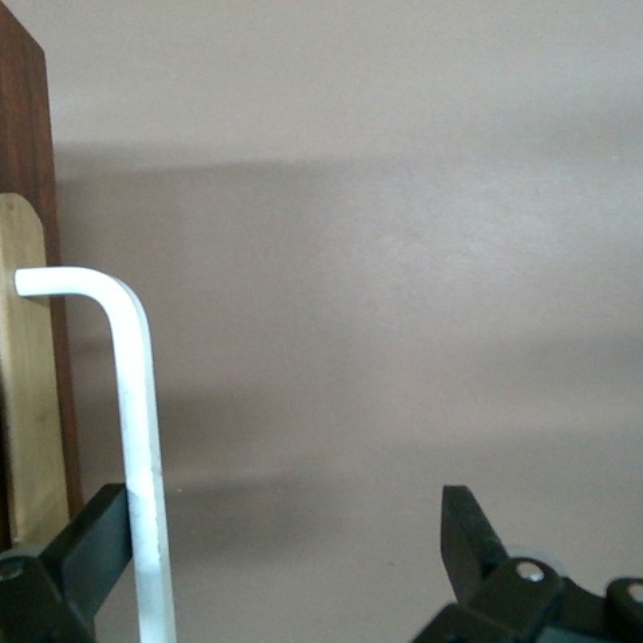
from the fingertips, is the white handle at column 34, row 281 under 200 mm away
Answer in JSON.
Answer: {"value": true}
